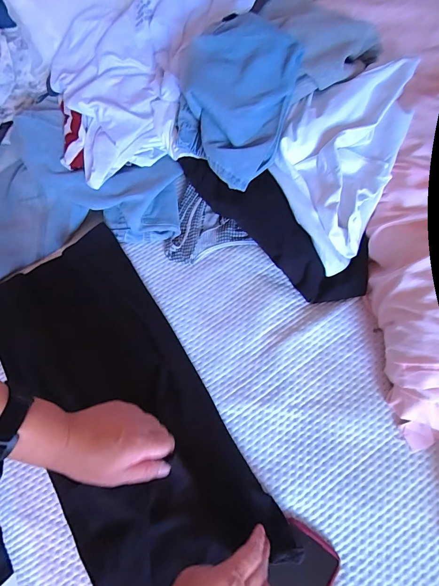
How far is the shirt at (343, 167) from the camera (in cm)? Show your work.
Edge pixels: (406, 58), (326, 276)
Physical size ≈ 35.9 cm
Apparent size = sqrt((406 - 326)^2 + (276 - 58)^2) = 232 px
Focal length ≈ 330 px
Distance = focal length * physical size / apparent size = 330 * 35.9 / 232 = 51.1 cm
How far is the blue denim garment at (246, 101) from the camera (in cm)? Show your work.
Edge pixels: (257, 14), (212, 170)
Physical size ≈ 24.9 cm
Apparent size = sqrt((257 - 212)^2 + (170 - 14)^2) = 162 px
Distance = focal length * physical size / apparent size = 330 * 24.9 / 162 = 50.7 cm
